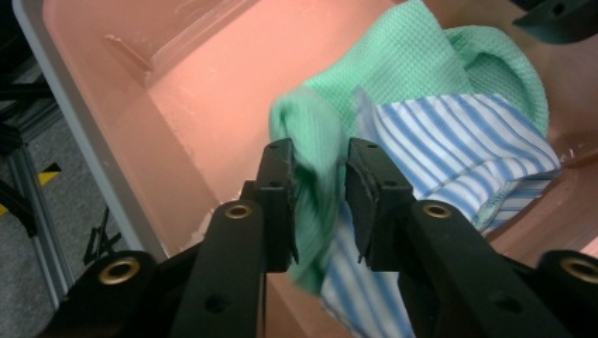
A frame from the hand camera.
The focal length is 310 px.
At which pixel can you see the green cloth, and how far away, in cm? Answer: [416, 64], 15.9 cm
